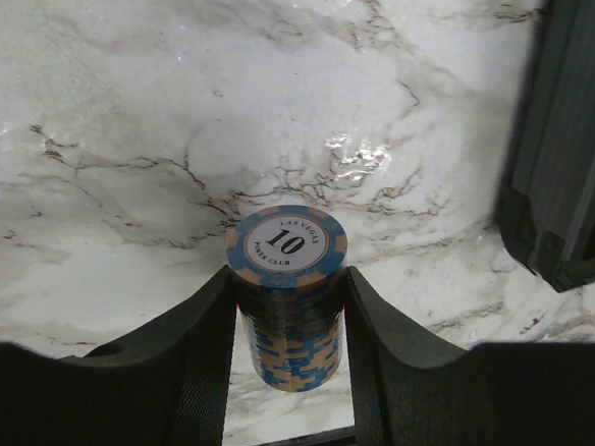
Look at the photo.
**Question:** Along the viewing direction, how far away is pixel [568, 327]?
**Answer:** around 34.9 centimeters

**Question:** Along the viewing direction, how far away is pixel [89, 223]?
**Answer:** around 16.8 centimeters

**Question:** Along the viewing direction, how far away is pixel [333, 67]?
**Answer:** around 16.8 centimeters

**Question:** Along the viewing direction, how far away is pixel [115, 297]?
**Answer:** around 19.0 centimeters

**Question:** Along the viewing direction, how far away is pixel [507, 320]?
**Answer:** around 31.0 centimeters

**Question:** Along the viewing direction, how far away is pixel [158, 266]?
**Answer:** around 18.9 centimeters

